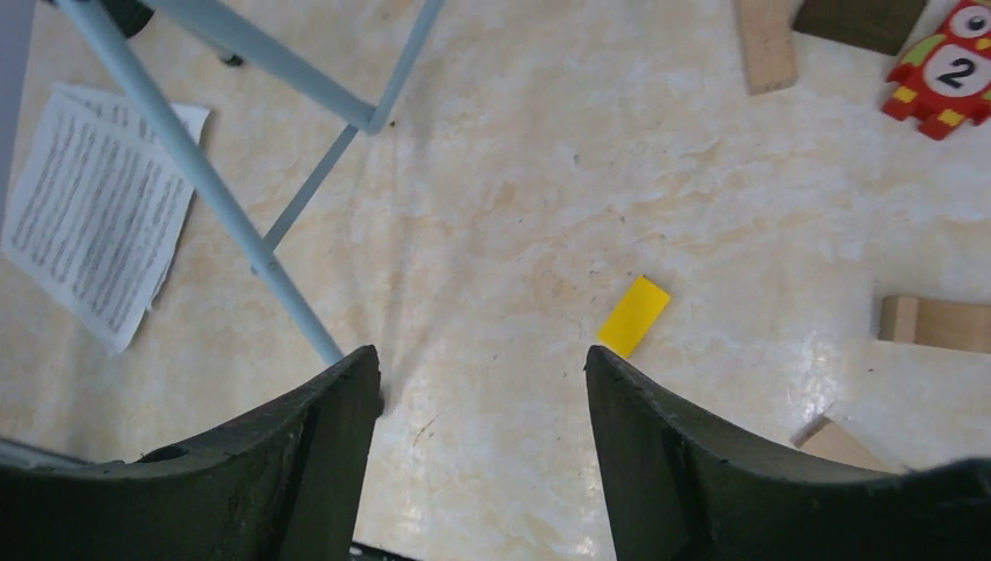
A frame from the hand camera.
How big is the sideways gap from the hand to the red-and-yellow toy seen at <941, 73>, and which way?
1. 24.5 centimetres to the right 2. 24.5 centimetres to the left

1.

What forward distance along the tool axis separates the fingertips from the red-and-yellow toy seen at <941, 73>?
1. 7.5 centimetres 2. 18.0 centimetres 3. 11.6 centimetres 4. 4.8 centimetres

2.

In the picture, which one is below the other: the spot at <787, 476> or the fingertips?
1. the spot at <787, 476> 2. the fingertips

1.

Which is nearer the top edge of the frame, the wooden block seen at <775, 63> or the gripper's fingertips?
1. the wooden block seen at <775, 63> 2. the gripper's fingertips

1.

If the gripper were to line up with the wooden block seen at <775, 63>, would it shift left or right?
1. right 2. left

1.

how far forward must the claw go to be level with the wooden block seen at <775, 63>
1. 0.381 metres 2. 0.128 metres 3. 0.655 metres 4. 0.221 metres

4.

